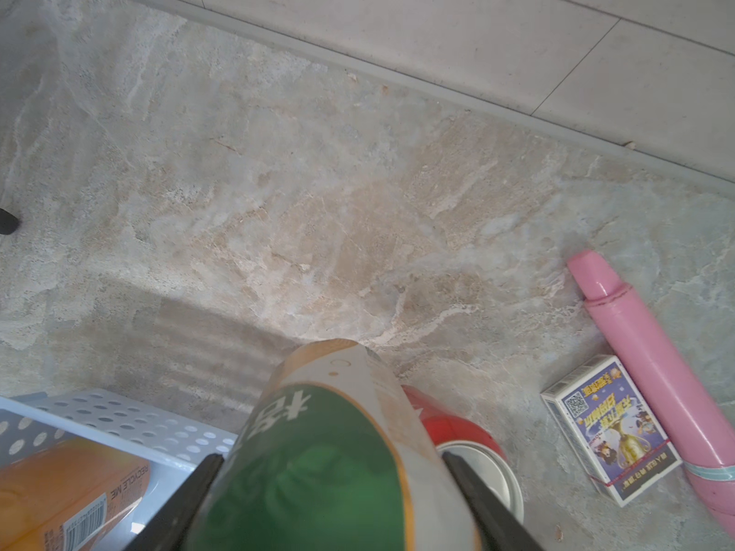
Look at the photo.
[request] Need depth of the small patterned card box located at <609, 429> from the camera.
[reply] 25.6 centimetres
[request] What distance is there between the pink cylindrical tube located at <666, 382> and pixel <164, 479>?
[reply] 39.1 centimetres
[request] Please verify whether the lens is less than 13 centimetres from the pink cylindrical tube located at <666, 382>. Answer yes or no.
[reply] no
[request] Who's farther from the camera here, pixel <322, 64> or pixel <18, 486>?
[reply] pixel <322, 64>
